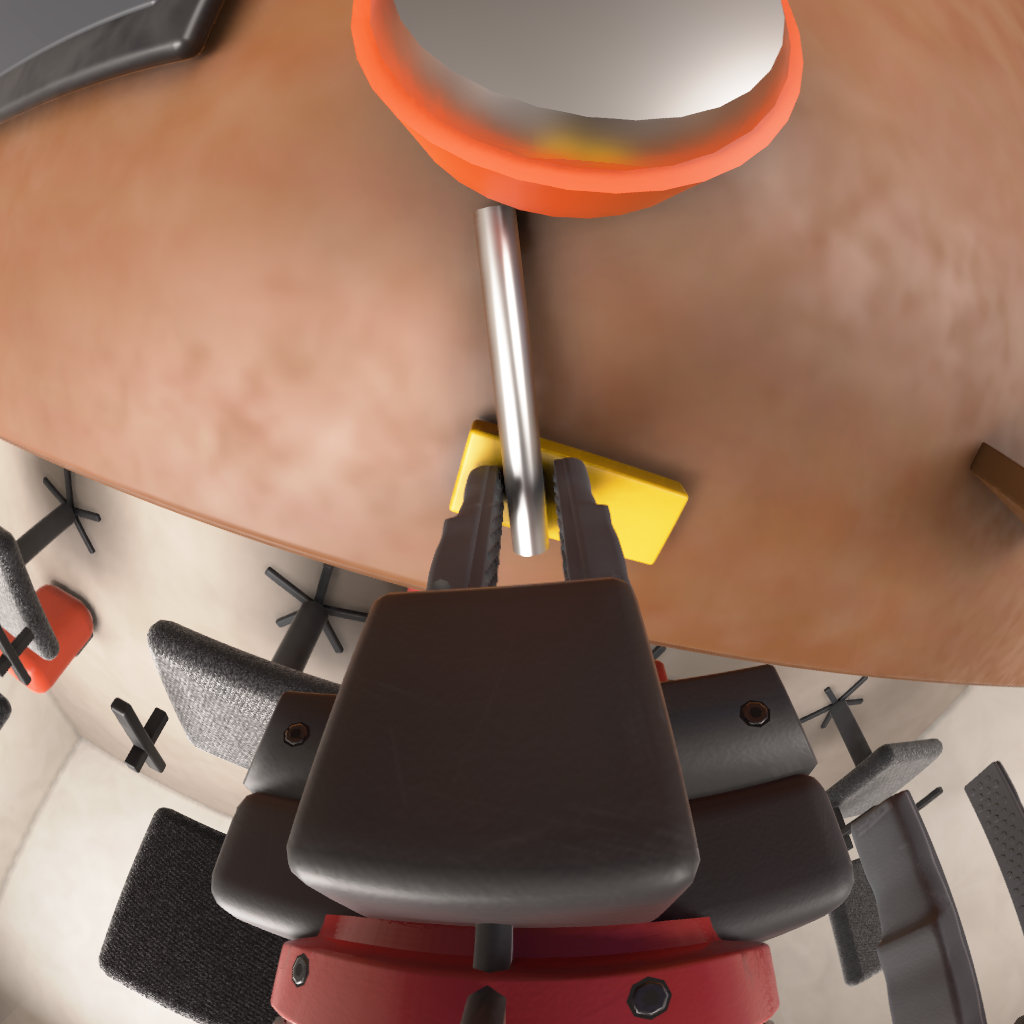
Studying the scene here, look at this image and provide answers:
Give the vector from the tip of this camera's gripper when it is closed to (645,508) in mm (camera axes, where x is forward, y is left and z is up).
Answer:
(4, -47, -10)

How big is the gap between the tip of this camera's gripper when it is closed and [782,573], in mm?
147

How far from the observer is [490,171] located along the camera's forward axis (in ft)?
0.234

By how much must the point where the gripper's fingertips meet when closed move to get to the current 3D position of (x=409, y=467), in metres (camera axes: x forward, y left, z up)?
(0.013, 0.048, 0.007)

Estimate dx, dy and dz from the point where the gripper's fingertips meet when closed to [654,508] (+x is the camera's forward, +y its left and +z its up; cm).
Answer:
(0.4, -5.0, -1.0)

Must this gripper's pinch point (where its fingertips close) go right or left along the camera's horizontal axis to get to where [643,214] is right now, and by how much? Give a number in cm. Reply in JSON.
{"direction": "right", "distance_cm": 4.0}

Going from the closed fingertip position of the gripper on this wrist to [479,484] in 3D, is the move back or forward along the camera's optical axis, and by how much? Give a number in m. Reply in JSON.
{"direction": "back", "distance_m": 0.018}

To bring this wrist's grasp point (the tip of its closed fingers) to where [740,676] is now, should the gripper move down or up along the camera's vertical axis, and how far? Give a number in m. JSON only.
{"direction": "down", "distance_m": 0.036}

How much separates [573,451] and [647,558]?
0.056 metres

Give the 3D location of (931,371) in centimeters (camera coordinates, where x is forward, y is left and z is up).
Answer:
(14.6, -20.6, 6.9)

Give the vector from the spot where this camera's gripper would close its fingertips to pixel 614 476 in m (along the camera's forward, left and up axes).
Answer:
(-0.002, -0.032, 0.002)

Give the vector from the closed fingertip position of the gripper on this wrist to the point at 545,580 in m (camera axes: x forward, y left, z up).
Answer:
(0.040, -0.010, -0.043)

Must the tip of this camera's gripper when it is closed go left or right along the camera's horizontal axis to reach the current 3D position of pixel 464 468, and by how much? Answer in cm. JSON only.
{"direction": "left", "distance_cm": 2.4}

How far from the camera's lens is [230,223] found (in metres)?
0.129

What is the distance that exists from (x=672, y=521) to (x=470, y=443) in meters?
0.086

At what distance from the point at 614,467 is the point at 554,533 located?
3.5cm

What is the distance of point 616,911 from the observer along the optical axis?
2.3cm

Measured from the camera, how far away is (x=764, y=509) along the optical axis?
187 millimetres

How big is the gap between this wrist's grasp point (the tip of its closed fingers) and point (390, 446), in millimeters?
58

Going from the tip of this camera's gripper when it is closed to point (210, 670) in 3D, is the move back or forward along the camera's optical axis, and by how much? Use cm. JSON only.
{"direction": "forward", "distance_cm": 54.2}
